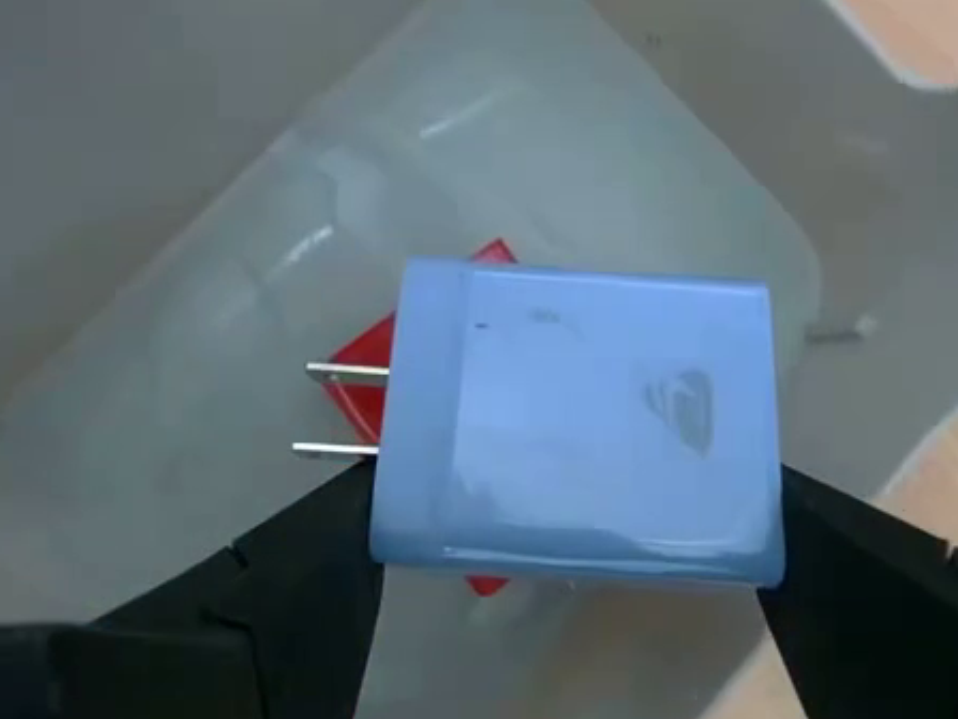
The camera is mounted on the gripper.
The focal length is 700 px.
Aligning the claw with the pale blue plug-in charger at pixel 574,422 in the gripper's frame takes 0 mm to the right and 16 mm up.
